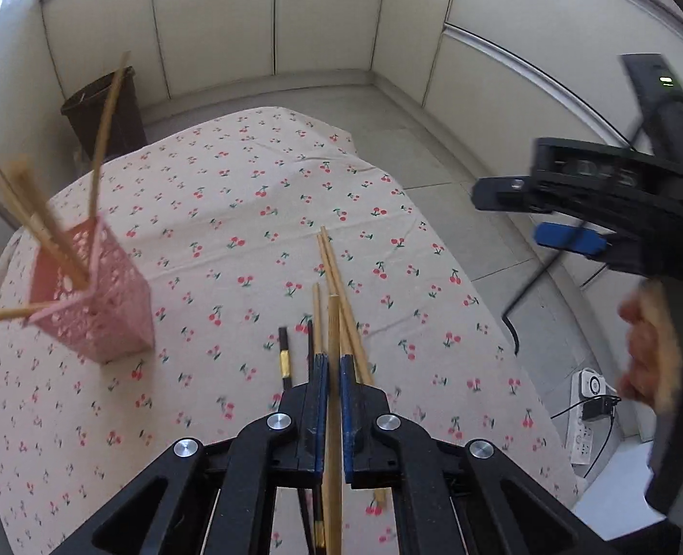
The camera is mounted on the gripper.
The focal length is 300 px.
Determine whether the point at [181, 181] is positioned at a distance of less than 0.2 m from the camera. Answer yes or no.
No
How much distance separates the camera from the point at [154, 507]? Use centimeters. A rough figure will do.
4
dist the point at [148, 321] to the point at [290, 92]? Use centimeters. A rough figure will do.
114
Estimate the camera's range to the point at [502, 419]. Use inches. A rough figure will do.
8
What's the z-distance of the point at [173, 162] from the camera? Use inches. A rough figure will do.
13
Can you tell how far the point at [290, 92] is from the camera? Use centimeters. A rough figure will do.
103
